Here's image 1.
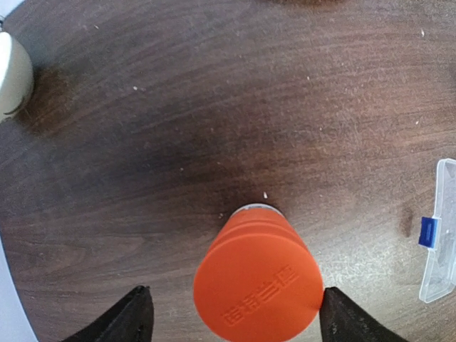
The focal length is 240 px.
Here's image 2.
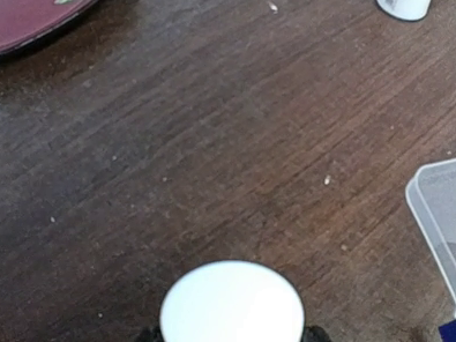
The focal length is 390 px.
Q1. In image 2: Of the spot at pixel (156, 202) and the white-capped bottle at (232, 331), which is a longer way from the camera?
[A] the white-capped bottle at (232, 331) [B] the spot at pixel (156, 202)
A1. B

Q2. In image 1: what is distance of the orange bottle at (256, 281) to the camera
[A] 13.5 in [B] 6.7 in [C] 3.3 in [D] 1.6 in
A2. C

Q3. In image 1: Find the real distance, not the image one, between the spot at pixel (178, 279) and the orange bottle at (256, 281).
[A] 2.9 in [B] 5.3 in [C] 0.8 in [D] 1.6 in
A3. B

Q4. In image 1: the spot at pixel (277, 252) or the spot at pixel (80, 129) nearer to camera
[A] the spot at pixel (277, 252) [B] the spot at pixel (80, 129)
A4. A

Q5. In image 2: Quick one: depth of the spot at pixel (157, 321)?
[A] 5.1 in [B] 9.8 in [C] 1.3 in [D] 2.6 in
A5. A

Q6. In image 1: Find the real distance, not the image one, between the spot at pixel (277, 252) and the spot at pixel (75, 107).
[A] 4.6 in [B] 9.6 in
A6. B

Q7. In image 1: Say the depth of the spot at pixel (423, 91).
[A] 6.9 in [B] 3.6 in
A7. A

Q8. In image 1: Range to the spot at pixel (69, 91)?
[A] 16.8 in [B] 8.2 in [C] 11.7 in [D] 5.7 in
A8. B

